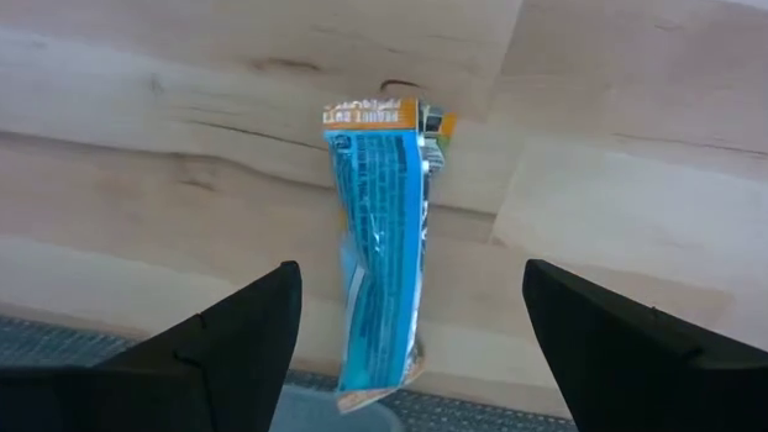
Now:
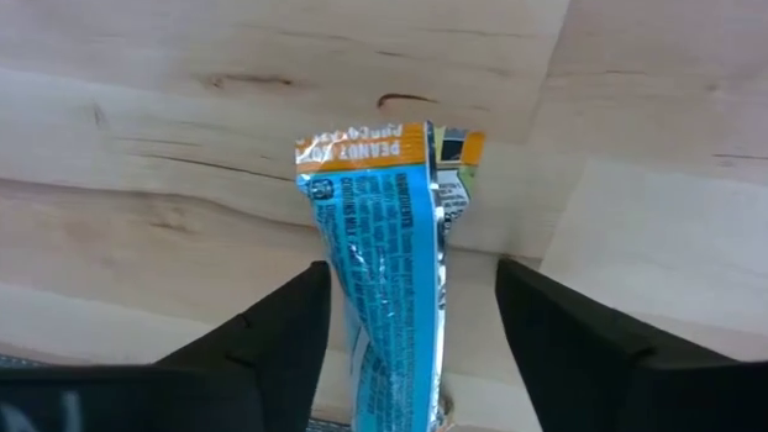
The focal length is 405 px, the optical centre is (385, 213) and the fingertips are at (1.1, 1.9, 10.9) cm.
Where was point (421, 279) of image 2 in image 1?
[411, 212]
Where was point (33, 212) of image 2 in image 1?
[75, 171]
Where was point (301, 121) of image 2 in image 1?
[322, 98]
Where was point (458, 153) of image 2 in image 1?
[438, 126]
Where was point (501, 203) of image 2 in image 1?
[468, 168]
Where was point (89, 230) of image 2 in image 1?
[124, 187]
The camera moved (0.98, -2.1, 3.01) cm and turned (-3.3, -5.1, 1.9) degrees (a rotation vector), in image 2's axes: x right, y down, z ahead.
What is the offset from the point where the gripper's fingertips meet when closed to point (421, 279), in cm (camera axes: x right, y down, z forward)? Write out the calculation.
Same point in image 1: (411, 212)
Lens distortion: small
With the camera's turn undone = (411, 212) rotated by (3.3, 5.1, -1.9) degrees = (447, 187)
Disparity in y = 187 - 279 = -92 px
Pixels from centre = 187 - 213 = -26 px
Depth = (focal length * move down - pixels from centre * move ahead) / disparity = (405 * (-2.1) - (-26) * 3.01) / (-92) = (-850.5 - (-78.26)) / (-92) = -772.24 / (-92) = 8.4 cm
Right of the camera = (x - centre x) * depth / focal length = (421 - 385) * 8.4 / 405 = 0.7 cm
Down from the camera = (y - centre y) * depth / focal length = (279 - 213) * 8.4 / 405 = 1.4 cm
From the fingertips = (right, down, depth) - fingertips = (0.7, 1.4, 8.4) - (1.1, 1.9, 10.9) = (-0.4, -0.5, -2.5) cm
Would closing now pinch that exact spot? maybe
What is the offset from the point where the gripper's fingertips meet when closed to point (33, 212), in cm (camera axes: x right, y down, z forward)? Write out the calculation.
Same point in image 1: (75, 171)
Lens distortion: small
With the camera's turn undone = (75, 171) rotated by (3.3, 5.1, -1.9) degrees = (125, 160)
Disparity in x = 125 - 33 = 92 px
Pixels from centre = 125 - 385 = -260 px
Depth = (focal length * move right - pixels from centre * move ahead) / disparity = (405 * 0.98 - (-260) * 3.01) / 92 = (396.9 - (-782.6)) / 92 = 1179.5 / 92 = 12.8 cm
Right of the camera ~ -11.3 cm
Down from the camera ~ 0.0 cm
From the fingertips = (right, down, depth) - fingertips = (-11.3, 0.0, 12.8) - (1.1, 1.9, 10.9) = (-12.4, -1.9, 1.9) cm
Would closing now pinch that exact spot? no
